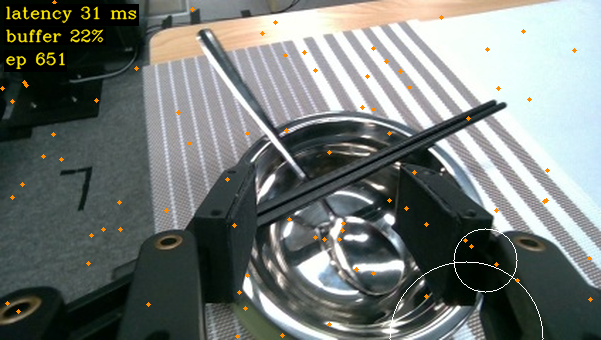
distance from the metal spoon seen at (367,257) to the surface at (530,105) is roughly twenty-three centimetres
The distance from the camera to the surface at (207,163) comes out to twenty-four centimetres.
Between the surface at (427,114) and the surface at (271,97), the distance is fourteen centimetres.
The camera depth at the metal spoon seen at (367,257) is eighteen centimetres.
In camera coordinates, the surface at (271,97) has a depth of twenty-eight centimetres.
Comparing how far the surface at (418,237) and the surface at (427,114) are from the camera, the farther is the surface at (427,114).
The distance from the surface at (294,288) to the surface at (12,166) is one hundred thirty centimetres.
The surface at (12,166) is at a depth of one hundred three centimetres.
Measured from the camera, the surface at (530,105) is twenty-eight centimetres away.
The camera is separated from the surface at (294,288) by seventeen centimetres.
